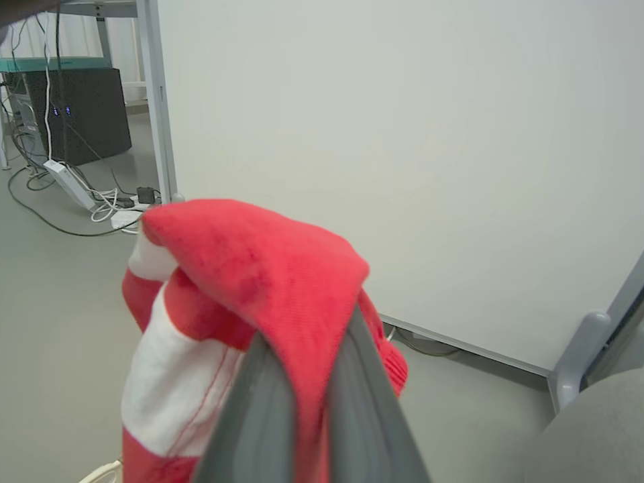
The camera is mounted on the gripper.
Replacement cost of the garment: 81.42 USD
Pixel (386, 221) vs pixel (534, 131): how much deeper into the scene is the first? 16.2 centimeters.
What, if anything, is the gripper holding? The gripper is holding a piece of red and white fabric.
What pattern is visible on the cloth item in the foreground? It has a pattern of broad stripes.
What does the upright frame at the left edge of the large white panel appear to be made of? The frame appears to be made of metal.
Give the depth of the spot near (83, 113) relative to the camera. 168.9 centimeters.
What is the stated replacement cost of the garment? 81.42 USD
